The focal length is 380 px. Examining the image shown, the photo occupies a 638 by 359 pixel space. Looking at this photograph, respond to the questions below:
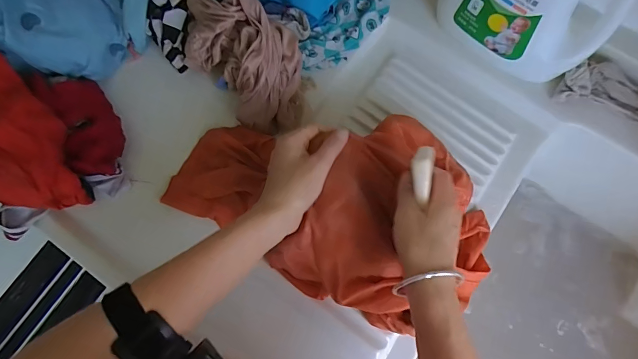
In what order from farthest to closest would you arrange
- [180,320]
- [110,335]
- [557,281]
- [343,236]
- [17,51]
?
1. [557,281]
2. [17,51]
3. [343,236]
4. [180,320]
5. [110,335]

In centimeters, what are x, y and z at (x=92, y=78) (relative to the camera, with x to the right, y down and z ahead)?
(-28.1, -12.5, 46.6)

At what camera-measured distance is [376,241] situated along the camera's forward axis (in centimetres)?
36.0

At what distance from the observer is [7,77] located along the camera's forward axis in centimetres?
41.3

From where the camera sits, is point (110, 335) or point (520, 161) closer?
point (110, 335)

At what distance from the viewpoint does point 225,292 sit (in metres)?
0.312

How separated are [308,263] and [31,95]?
0.360 metres

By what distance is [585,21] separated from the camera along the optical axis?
0.414 m

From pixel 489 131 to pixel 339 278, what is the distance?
0.941 ft

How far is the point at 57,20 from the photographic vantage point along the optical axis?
427 mm

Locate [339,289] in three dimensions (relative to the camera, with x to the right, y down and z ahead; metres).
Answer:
(0.020, 0.106, 0.361)

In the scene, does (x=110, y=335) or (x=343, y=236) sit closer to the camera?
(x=110, y=335)

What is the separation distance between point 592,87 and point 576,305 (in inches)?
12.58

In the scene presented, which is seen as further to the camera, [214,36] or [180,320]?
[214,36]

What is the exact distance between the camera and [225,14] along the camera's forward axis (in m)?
0.400

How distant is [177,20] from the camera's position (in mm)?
443

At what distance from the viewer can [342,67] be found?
19.07 inches

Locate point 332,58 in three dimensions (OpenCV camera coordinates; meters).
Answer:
(0.017, -0.153, 0.475)

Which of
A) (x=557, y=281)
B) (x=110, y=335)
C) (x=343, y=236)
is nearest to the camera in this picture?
(x=110, y=335)

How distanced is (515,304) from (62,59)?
0.694 meters

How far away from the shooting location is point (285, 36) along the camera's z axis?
16.61 inches

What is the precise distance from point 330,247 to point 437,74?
11.82 inches

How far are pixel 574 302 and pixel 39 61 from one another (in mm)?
783
